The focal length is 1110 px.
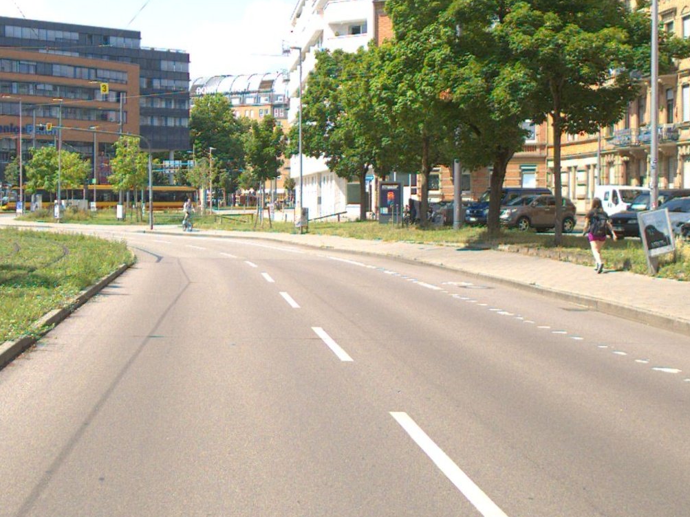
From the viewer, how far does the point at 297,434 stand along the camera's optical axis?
742cm

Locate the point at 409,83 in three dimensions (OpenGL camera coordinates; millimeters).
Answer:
(2222, 5773, -38651)

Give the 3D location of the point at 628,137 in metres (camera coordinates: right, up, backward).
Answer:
(16.36, 6.70, -66.23)

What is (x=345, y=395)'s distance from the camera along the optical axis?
9.05m

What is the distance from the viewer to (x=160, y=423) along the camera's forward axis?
7.58 meters

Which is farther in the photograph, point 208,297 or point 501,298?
point 501,298

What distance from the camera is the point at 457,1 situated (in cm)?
3169

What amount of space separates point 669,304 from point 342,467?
37.5 feet

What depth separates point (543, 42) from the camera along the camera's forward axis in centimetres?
2938

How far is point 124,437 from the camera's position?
712 cm

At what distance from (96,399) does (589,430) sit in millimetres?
3628

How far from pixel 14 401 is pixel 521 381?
4.53 meters

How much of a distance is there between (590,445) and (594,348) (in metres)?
5.50

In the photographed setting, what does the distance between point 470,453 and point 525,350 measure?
5454 mm

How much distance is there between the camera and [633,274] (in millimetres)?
22743

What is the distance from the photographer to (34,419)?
757 centimetres

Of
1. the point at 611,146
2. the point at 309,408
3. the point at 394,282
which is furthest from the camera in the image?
the point at 611,146

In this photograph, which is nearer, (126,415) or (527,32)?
(126,415)

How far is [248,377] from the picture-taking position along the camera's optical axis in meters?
9.74

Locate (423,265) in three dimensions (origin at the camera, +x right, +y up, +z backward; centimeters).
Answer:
(207, -16, -2991)

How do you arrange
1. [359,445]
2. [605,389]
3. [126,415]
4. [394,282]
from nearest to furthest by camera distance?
[359,445] → [126,415] → [605,389] → [394,282]

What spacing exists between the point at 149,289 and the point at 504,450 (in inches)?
495
